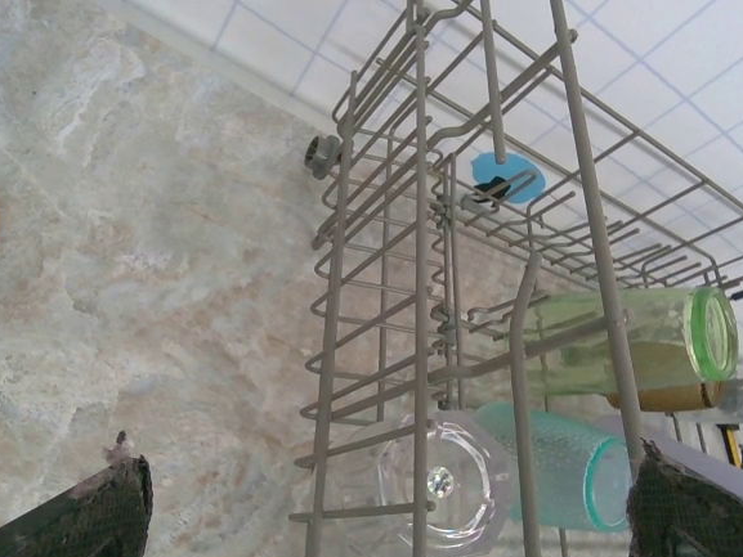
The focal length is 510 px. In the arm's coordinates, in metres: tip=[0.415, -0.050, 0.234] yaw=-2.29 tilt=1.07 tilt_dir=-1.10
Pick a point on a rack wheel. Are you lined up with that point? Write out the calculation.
Rack wheel: at (322, 157)
Spot straight below the gripper: (149, 538)
Error right in the picture ≈ 0.066 m
Error up in the picture ≈ 0.271 m
Picture right, in the arm's axes = (cos(yaw), sin(yaw)) = (cos(-2.29), sin(-2.29)) = (-0.659, -0.752)
Picture up, in the arm's axes = (-sin(yaw), cos(yaw)) = (0.752, -0.659)
Move = error right × picture right + error up × picture up = 0.066 × (-0.659, -0.752) + 0.271 × (0.752, -0.659) = (0.160, -0.228) m
New position = tip + move = (0.415, -0.050) + (0.160, -0.228) = (0.575, -0.278) m
Length of the move = √(0.160² + (-0.228)²) = 0.279 m
Lined up (within 0.02 m)? 0.279 ≥ 0.02, so no
